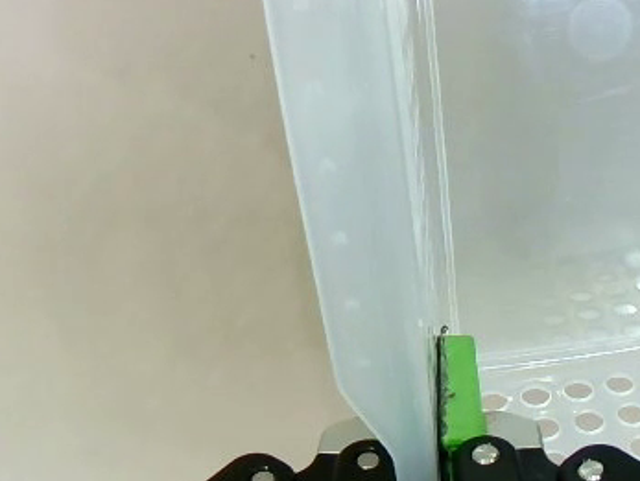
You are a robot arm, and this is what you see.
the depth at point [216, 251]?
[1] 41 cm [2] 9 cm [3] 14 cm [4] 24 cm
Answer:
[4]
Estimate how far from the lens point [176, 74] is.
[1] 21 cm [2] 30 cm [3] 43 cm
Answer:
[1]
Of point [59, 469] and point [111, 336], which one is farther from the camera?
[1] point [59, 469] [2] point [111, 336]
Answer:
[1]
How much distance separates the camera from point [32, 295]?
[1] 26 cm [2] 13 cm
Answer:
[1]
Give the depth of point [552, 264] relative to the camera.
[1] 24 cm [2] 16 cm
Answer:
[1]
Where along the depth axis is point [343, 288], counting from the camera?
[1] 9 cm [2] 5 cm
Answer:
[1]
Measure point [59, 469] to point [176, 74], straight line.
[1] 21 cm [2] 11 cm [3] 5 cm
Answer:
[1]
